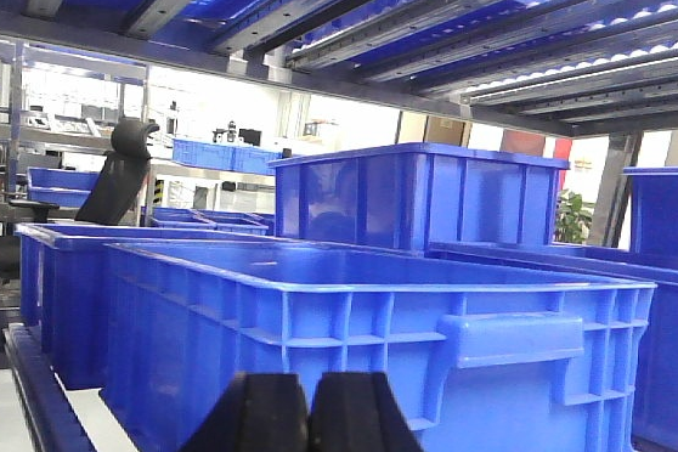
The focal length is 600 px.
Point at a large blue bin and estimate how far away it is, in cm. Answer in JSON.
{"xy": [405, 195], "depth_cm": 88.7}
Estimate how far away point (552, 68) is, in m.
1.024
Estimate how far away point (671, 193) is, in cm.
92.0
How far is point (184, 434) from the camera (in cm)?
39.6
